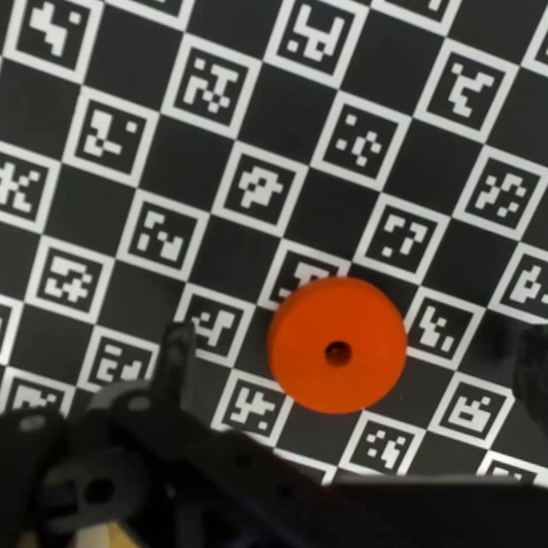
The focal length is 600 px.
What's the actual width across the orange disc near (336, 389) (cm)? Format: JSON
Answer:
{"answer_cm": 3.7}
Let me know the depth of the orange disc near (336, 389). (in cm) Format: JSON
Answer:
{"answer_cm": 15.9}
